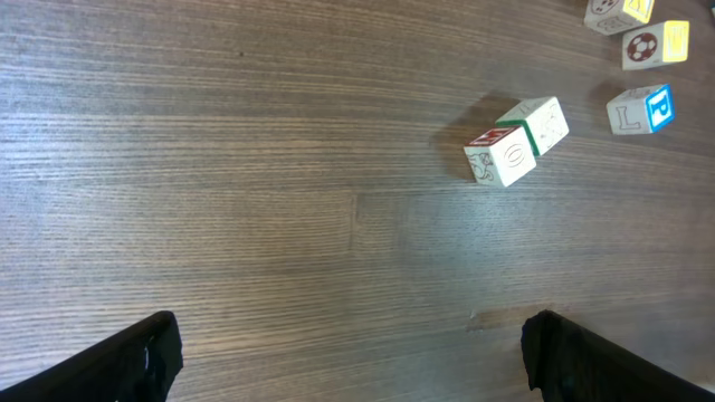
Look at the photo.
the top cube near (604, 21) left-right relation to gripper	Right
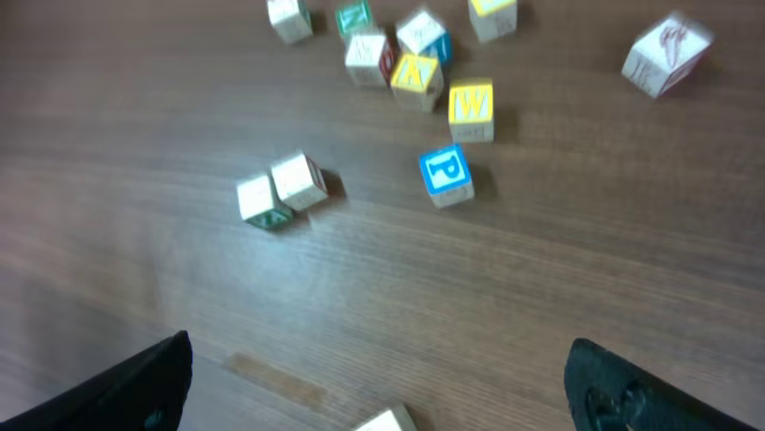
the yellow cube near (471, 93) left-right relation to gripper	Right
